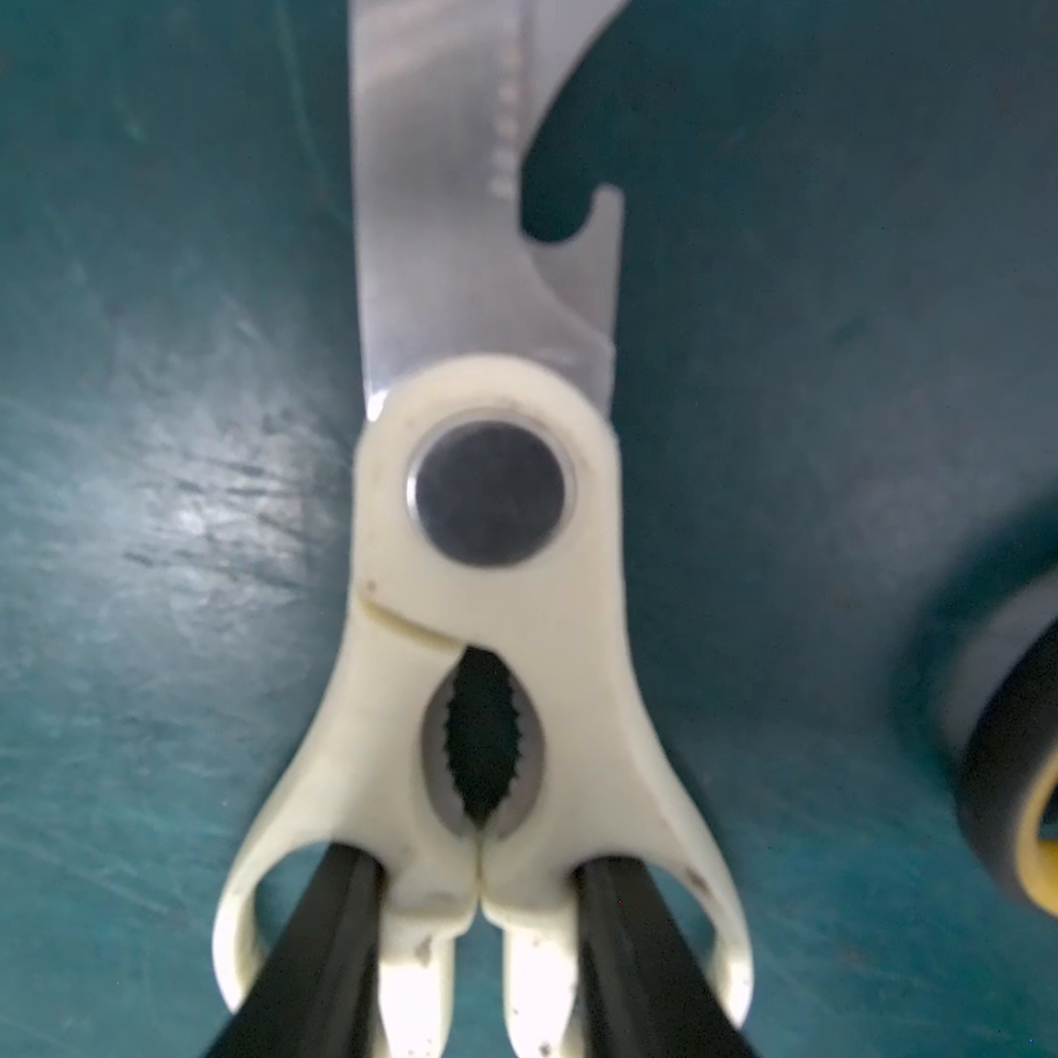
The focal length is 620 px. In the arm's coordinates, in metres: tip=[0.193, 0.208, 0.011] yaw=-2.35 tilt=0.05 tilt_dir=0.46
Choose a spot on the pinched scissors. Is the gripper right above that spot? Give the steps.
Pinched scissors: at (465, 587)
Spot straight below the gripper: (471, 868)
Error right in the picture: about -0.003 m
Error up in the picture: about 0.051 m
Picture right, in the arm's axes = (cos(yaw), sin(yaw)) = (cos(-2.35), sin(-2.35)) = (-0.703, -0.711)
Picture up, in the arm's axes = (-sin(yaw), cos(yaw)) = (0.711, -0.703)
Move = error right * picture right + error up * picture up = -0.003 * (-0.703, -0.711) + 0.051 * (0.711, -0.703) = (0.038, -0.034) m
New position = tip + move = (0.193, 0.208) + (0.038, -0.034) = (0.231, 0.174) m
Distance to move = sqrt(0.038^2 + (-0.034)^2) = 0.051 m
Lined up (within 0.02 m)? 0.051 >= 0.02, so no
